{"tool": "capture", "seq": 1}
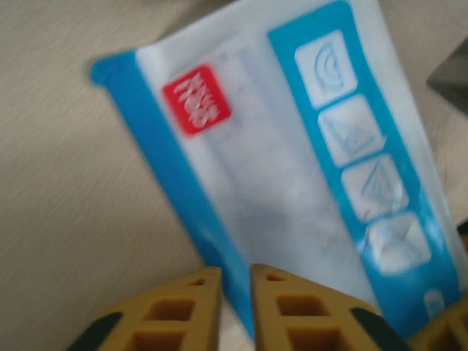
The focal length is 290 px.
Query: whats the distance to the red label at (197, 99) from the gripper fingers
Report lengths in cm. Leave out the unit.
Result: 5.9
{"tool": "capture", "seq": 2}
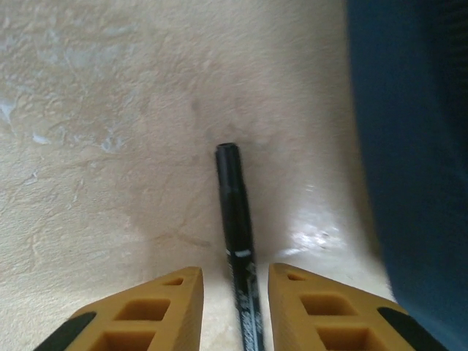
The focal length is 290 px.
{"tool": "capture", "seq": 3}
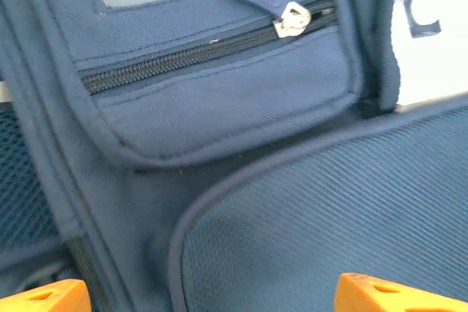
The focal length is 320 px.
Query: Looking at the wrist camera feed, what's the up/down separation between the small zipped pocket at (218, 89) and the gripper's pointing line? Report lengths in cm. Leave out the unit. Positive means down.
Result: -4.9
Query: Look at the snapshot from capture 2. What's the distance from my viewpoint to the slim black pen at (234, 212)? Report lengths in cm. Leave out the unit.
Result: 9.0
